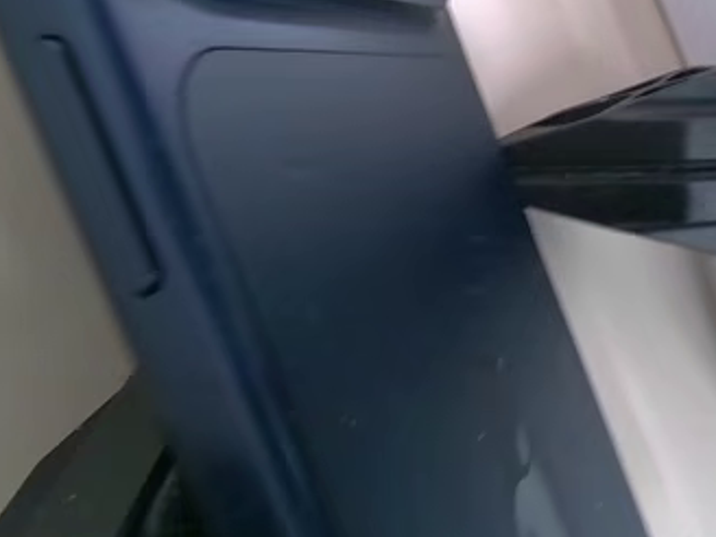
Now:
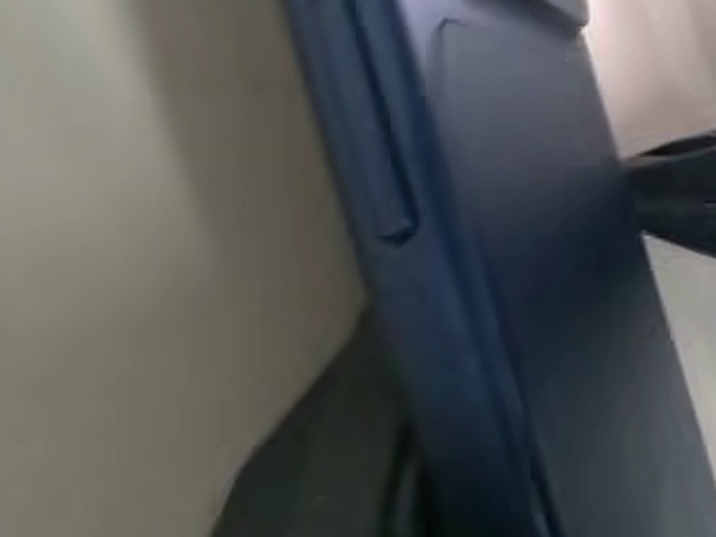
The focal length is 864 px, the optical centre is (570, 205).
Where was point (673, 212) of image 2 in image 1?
[557, 185]
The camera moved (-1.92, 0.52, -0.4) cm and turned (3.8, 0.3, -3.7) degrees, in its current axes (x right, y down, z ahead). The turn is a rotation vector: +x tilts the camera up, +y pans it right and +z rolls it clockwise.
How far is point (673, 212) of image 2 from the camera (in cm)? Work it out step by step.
Same point in image 1: (557, 185)
Lens distortion: small
Corrected for the turn = (557, 185) rotated by (-3.8, -0.3, 3.7) degrees = (552, 241)
Shift in x = 552 − 673 = -121 px
Pixels from centre = 552 − 570 = -18 px
Depth = (focal length × move right − pixels from centre × move ahead) ÷ shift = (864 × (-1.92) − (-18) × (-0.4)) ÷ (-121) = (-1658.88 − 7.2) ÷ (-121) = -1666.08 ÷ (-121) = 13.8 cm
